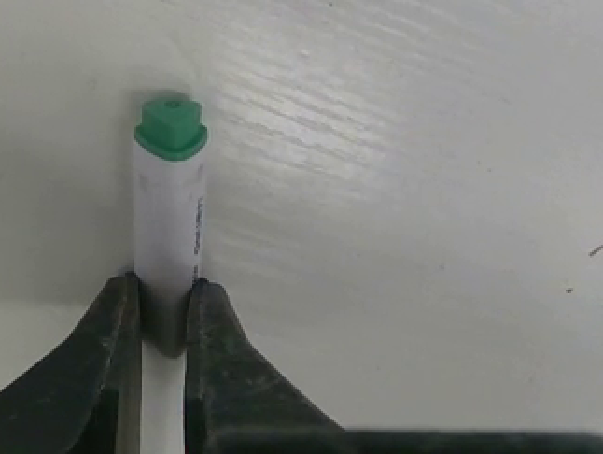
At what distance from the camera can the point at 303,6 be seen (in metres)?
0.122

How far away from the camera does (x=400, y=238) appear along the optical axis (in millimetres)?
154

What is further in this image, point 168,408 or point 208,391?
point 168,408

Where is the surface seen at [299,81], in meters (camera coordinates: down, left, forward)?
(-0.026, 0.001, 0.129)

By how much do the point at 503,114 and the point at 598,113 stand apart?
0.020 m

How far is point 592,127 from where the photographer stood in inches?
5.92

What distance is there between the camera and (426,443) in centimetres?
3.4

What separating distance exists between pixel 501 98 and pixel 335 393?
78 mm

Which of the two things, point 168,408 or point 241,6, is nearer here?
point 241,6

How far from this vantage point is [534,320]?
17.7 cm

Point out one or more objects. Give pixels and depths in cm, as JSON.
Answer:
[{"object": "white pen barrel", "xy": [170, 225], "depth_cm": 13.2}]

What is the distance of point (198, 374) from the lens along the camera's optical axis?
0.094m

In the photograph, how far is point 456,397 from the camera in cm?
18.7

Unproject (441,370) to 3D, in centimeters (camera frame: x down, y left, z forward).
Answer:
(3.4, -3.2, 18.0)

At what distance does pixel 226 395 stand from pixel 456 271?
3.47 inches

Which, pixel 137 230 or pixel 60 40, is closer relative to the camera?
pixel 60 40

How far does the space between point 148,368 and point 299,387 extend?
0.128 feet

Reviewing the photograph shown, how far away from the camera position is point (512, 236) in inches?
6.35
